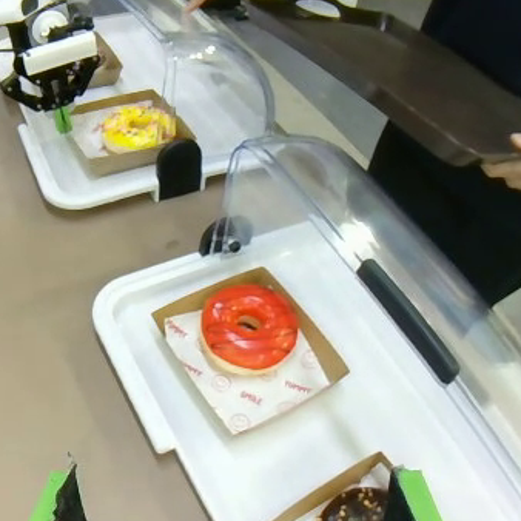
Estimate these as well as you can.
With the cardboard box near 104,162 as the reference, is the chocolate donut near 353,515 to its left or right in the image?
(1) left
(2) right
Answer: (2)
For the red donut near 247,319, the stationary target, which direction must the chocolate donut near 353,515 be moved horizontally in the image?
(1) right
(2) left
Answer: (2)
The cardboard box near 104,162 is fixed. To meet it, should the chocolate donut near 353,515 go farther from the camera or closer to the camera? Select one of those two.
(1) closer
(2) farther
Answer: (2)
